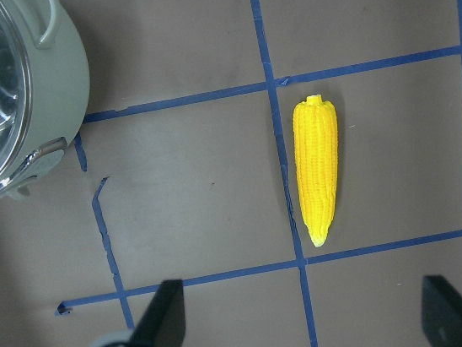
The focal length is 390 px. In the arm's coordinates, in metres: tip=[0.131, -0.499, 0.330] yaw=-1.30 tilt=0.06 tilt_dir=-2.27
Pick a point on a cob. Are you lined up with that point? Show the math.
Cob: pixel (315, 118)
Where the gripper would land: (274, 152)
Error right in the picture ≈ 0.046 m
Error up in the picture ≈ 0.044 m
Picture right, in the arm's axes = (cos(yaw), sin(yaw)) = (cos(-1.30), sin(-1.30)) = (0.267, -0.964)
Picture up, in the arm's axes = (-sin(yaw), cos(yaw)) = (0.964, 0.267)
Move = error right × picture right + error up × picture up = 0.046 × (0.267, -0.964) + 0.044 × (0.964, 0.267) = (0.055, -0.033) m
New position = tip + move = (0.131, -0.499) + (0.055, -0.033) = (0.186, -0.532) m
Length of the move = √(0.055² + (-0.033)²) = 0.064 m
Lined up (within 0.02 m)? 0.064 ≥ 0.02, so no
